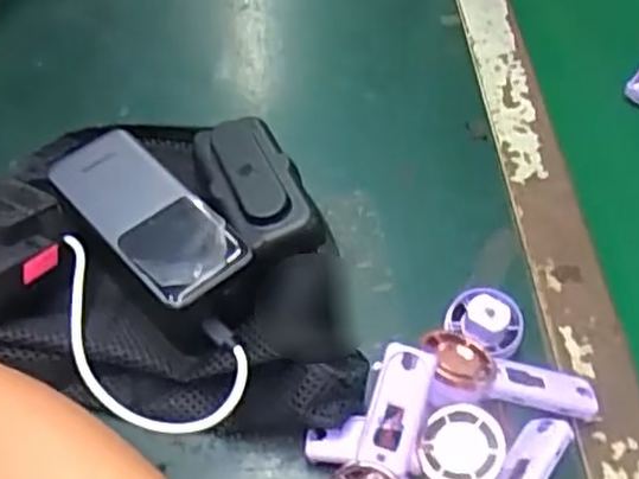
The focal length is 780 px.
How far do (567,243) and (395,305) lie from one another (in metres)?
0.112

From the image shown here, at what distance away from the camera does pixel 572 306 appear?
448 millimetres

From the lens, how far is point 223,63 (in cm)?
53.9

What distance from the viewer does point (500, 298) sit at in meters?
0.417

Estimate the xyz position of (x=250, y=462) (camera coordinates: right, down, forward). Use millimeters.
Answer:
(-35, 113, 393)

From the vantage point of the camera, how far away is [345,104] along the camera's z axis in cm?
52.5

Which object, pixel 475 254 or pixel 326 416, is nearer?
pixel 326 416

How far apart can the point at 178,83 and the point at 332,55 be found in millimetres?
112

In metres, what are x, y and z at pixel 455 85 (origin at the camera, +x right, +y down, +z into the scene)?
(0.093, -0.105, 0.534)

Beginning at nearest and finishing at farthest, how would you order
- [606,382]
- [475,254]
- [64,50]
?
[606,382] → [475,254] → [64,50]

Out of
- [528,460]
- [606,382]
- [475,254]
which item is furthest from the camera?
[475,254]

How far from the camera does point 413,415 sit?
1.175ft

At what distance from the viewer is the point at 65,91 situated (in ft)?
1.719

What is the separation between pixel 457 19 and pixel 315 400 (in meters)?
0.330

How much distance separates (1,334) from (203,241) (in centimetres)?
11.4

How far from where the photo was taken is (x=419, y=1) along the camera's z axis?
584 millimetres

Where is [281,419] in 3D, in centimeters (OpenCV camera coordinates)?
(-1.9, 8.8, 38.1)

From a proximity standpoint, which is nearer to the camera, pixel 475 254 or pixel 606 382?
pixel 606 382

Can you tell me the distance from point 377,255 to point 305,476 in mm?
136

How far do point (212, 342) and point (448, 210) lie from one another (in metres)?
0.176

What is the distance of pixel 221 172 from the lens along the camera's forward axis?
0.441 meters

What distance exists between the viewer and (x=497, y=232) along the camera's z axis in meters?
0.478

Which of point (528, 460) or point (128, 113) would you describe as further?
point (128, 113)
